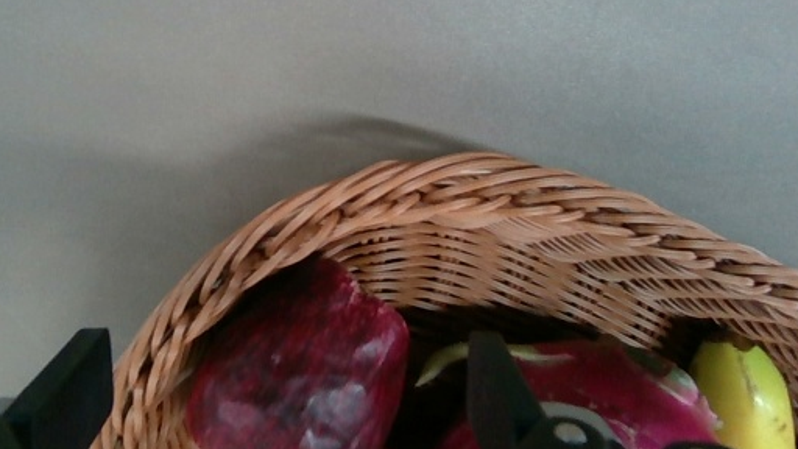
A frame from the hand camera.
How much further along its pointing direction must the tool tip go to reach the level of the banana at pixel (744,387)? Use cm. 5.8 centimeters
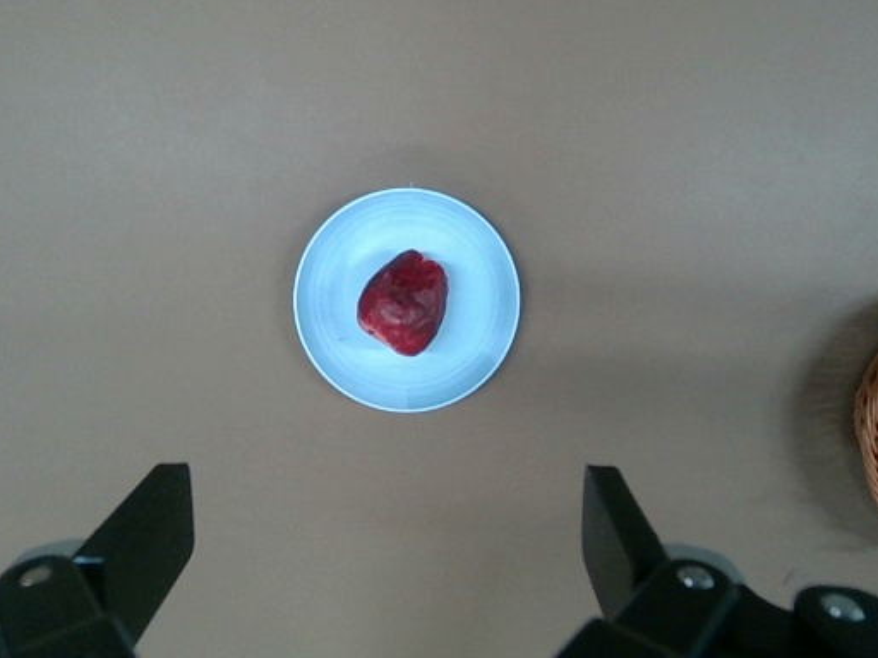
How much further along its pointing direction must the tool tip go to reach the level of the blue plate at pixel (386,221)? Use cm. 43.8 centimeters
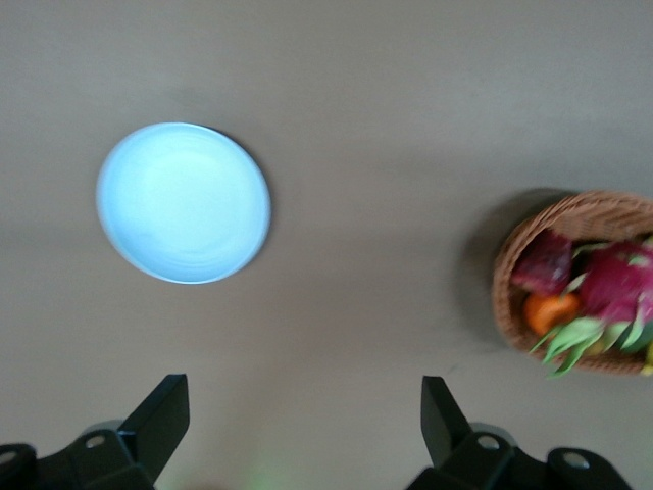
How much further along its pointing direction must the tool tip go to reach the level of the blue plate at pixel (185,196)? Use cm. 33.8 centimeters
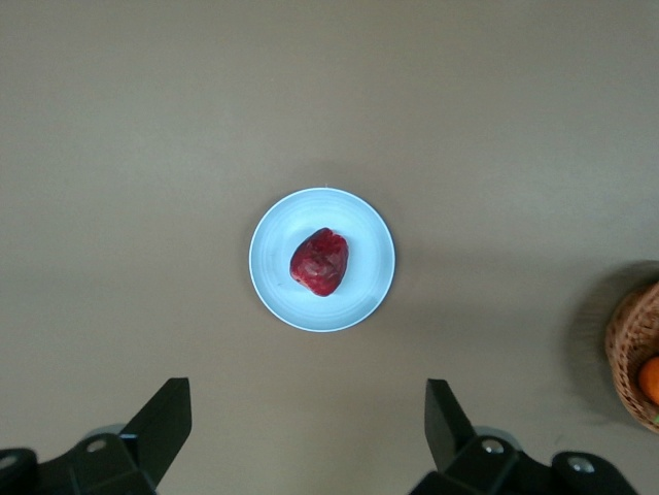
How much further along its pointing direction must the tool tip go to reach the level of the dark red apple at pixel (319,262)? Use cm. 30.1 centimeters
